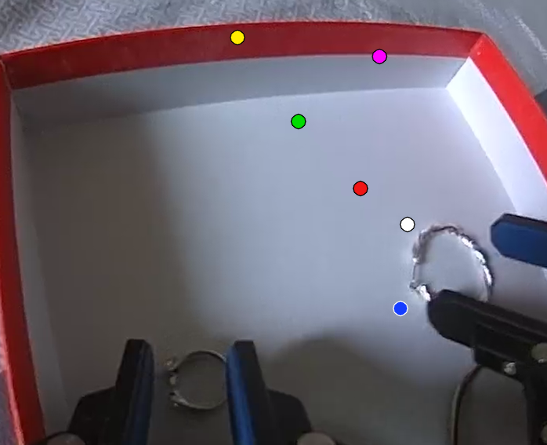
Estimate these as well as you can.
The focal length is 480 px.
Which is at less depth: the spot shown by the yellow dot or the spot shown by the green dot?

the spot shown by the yellow dot

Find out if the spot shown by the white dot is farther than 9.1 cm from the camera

yes

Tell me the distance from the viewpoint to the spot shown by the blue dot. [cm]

16.2 cm

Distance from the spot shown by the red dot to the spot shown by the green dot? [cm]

3.6 cm

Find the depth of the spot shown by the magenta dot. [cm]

19.1 cm

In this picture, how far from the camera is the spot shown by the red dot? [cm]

18.1 cm

